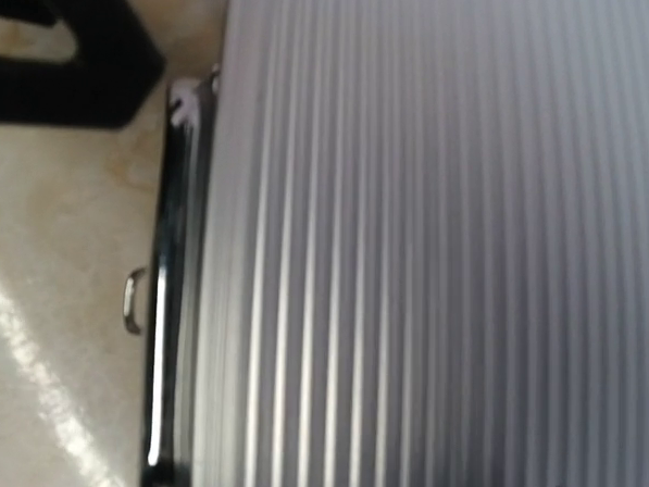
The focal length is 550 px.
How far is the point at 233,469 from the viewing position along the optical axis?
0.324 feet

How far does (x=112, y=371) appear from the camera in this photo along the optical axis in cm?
15.3

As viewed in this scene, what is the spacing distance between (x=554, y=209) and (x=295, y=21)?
6.8 centimetres

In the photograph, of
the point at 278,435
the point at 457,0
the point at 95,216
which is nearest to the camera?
the point at 278,435

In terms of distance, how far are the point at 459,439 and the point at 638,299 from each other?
50 millimetres

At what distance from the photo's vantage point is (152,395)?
0.336ft

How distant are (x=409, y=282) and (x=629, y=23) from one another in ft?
0.292

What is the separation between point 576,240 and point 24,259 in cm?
15.0

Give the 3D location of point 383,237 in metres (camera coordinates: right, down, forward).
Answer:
(0.011, -0.001, 0.108)

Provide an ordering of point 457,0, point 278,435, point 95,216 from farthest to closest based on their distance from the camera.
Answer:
point 95,216 → point 457,0 → point 278,435

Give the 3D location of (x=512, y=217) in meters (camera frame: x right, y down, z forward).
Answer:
(0.039, -0.005, 0.111)

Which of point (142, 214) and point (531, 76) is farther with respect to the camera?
point (142, 214)

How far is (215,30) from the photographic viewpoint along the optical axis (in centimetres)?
17.6

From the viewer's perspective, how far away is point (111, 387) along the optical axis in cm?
15.2

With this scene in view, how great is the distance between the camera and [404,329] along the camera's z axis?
0.344 ft

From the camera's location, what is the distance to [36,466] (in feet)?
0.474

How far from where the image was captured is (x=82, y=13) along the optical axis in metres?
0.074

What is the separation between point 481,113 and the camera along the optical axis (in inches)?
4.62

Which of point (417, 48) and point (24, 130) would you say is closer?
point (417, 48)

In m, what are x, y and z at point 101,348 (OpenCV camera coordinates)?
(-0.065, 0.031, 0.153)

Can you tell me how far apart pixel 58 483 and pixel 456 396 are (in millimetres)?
119

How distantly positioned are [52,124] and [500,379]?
0.092 meters

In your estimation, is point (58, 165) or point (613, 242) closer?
point (613, 242)
